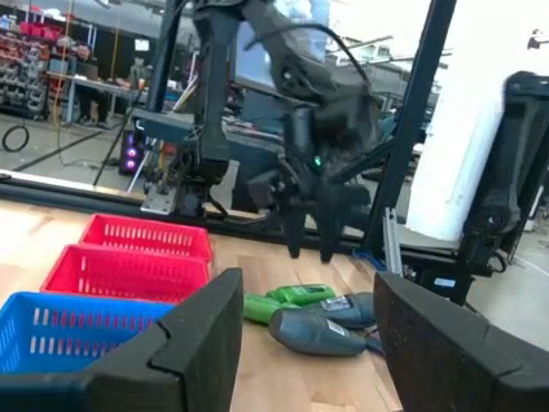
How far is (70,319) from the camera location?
1.009ft

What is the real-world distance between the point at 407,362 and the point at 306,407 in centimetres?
26.2

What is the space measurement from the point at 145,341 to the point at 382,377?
1.156ft

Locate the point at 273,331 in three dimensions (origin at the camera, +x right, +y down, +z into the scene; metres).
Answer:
(-0.001, 0.116, 0.387)

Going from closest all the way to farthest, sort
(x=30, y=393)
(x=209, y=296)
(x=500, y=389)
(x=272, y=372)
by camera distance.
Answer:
(x=30, y=393)
(x=500, y=389)
(x=209, y=296)
(x=272, y=372)

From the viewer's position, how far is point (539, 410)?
1.92 inches

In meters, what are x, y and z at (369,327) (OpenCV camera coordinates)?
(0.101, 0.129, 0.444)

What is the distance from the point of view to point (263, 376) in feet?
1.104

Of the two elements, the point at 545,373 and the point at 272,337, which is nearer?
the point at 545,373

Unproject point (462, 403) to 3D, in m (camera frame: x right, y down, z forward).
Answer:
(0.030, 0.032, 0.066)

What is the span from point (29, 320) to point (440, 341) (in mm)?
315

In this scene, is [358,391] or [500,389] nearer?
[500,389]

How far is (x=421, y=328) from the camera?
7.9 cm

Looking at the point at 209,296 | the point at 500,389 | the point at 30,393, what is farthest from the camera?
the point at 209,296

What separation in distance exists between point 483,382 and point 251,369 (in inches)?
12.03

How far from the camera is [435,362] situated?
0.243ft

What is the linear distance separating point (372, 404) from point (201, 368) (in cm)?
31.6

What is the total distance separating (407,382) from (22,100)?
156.66 inches

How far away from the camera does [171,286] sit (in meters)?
0.392

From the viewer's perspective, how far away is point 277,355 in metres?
0.366

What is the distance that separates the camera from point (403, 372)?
3.49 inches

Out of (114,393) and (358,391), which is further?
(358,391)

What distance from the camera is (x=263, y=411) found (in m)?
0.302
